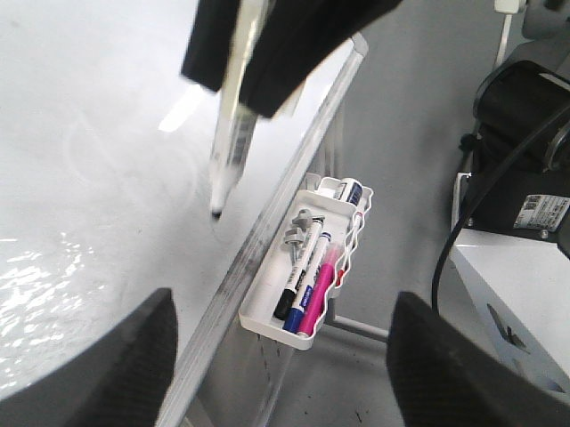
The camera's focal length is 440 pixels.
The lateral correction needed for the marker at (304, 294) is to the right.
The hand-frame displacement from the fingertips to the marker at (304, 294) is 2.5 cm right, 20.2 cm down and 32.2 cm forward.
